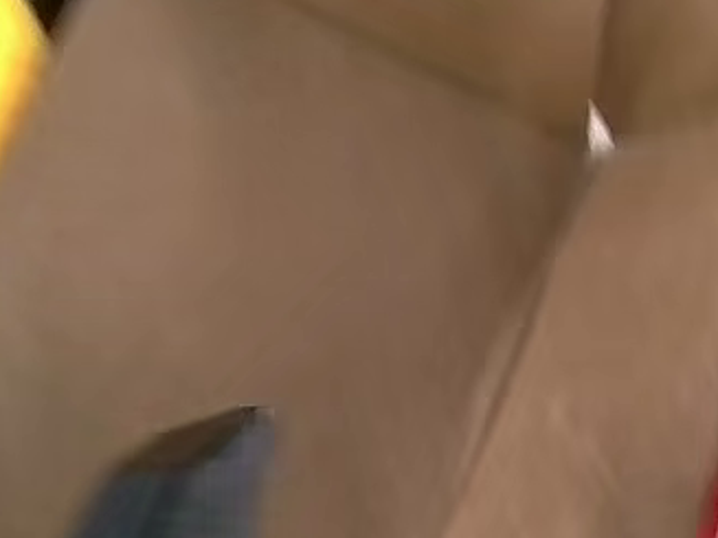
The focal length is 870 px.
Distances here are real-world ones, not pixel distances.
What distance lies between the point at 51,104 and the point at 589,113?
0.334 feet

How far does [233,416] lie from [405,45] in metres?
0.10

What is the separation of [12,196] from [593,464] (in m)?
0.11

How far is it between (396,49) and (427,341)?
0.196 feet

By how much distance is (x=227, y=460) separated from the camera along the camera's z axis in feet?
0.28

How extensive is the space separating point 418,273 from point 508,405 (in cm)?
3.2

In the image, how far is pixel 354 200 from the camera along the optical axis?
175 mm

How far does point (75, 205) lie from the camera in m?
0.17

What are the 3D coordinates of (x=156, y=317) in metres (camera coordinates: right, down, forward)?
(-0.036, 0.009, 0.164)

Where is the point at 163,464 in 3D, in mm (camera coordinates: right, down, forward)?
(-18, 18, 82)

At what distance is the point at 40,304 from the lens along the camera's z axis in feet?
0.53

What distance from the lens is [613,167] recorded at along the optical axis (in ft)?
0.56

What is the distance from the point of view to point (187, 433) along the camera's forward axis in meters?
0.09

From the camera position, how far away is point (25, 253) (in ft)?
0.53

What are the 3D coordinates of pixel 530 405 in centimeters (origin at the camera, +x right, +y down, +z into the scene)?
(3.1, 2.5, 15.6)

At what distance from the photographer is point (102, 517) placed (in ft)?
0.24

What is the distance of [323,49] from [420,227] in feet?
0.13

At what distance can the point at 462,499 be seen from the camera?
0.517ft
